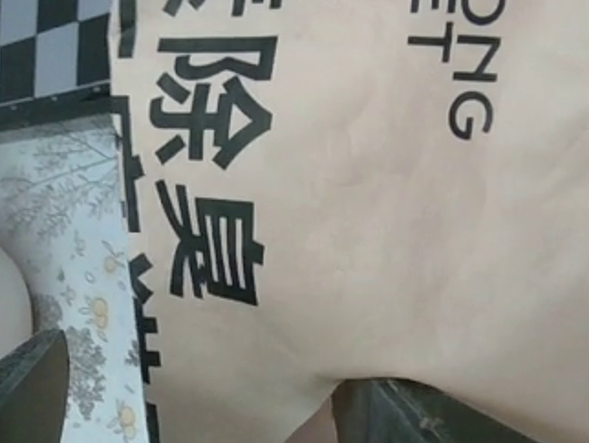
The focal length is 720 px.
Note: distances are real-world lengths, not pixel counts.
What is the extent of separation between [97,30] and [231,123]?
0.920 feet

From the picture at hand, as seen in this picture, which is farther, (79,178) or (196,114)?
(79,178)

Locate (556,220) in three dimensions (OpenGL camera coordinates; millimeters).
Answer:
(37, 0, -107)

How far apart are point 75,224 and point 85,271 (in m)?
0.028

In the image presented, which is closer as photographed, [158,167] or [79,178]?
[158,167]

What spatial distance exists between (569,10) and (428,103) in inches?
0.89

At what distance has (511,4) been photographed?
10.6 cm

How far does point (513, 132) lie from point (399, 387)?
0.134ft

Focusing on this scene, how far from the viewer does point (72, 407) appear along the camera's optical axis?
0.382m

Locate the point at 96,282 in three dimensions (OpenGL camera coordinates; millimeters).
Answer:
(-107, -33, -378)

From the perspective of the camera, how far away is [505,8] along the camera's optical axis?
0.348 ft

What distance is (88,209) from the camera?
38.7cm

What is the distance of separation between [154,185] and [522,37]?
0.189ft

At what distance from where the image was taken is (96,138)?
38.7 cm

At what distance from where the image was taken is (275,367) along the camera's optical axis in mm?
119

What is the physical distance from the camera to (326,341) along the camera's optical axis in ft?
0.375

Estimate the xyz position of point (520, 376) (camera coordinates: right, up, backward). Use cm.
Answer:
(3.3, -2.3, -11.0)

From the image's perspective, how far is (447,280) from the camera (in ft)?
0.360

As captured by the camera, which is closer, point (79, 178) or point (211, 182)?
point (211, 182)

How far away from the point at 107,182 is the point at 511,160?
0.993 feet

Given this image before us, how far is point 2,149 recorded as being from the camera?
17.11 inches
